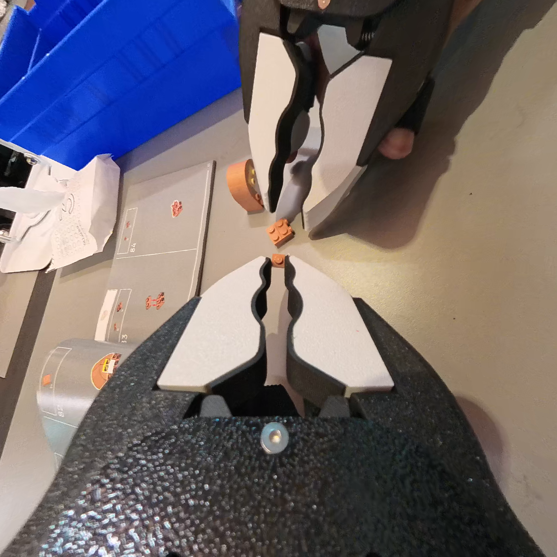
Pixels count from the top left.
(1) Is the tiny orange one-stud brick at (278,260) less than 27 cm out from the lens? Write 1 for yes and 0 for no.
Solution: 1
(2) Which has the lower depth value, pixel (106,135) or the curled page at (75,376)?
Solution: curled page at (75,376)
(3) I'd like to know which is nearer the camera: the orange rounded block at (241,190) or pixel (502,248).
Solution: pixel (502,248)
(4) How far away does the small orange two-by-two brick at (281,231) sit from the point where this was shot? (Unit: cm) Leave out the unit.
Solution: 17.7
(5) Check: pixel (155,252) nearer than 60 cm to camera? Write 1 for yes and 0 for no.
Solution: 1
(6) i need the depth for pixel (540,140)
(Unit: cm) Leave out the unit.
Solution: 13.1
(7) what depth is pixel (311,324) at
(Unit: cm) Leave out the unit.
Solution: 8.2
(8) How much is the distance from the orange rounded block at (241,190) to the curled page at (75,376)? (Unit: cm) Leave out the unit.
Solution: 19.2
